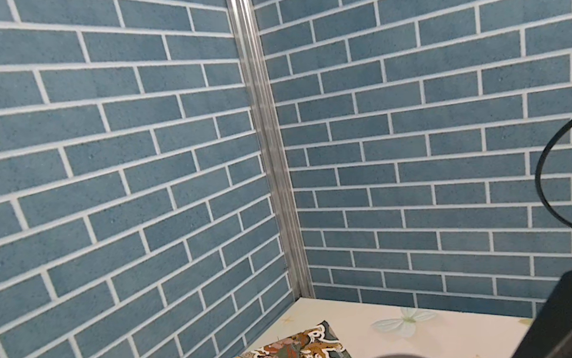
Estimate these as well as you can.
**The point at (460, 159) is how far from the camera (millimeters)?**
approx. 611mm

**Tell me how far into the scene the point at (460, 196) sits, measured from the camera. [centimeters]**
approx. 62cm

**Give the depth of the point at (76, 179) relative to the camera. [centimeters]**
approx. 56cm

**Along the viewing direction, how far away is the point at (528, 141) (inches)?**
approx. 21in

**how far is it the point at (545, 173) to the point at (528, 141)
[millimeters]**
approx. 55mm

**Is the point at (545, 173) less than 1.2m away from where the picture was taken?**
yes

